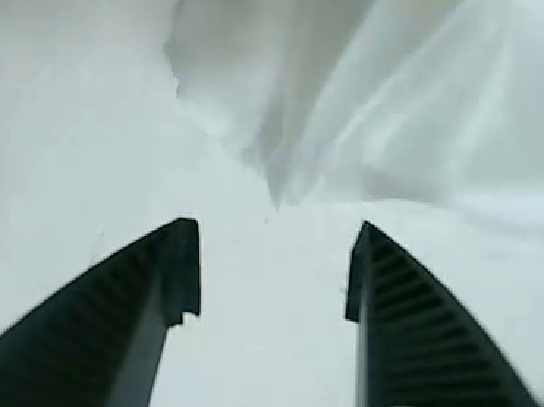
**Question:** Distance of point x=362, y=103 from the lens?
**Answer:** Somewhere near 16.1 centimeters.

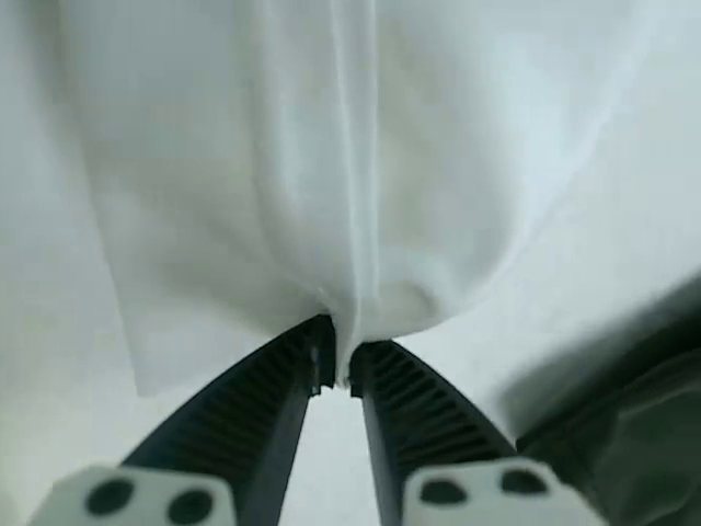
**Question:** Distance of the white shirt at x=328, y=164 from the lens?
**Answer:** Somewhere near 12.5 centimeters.

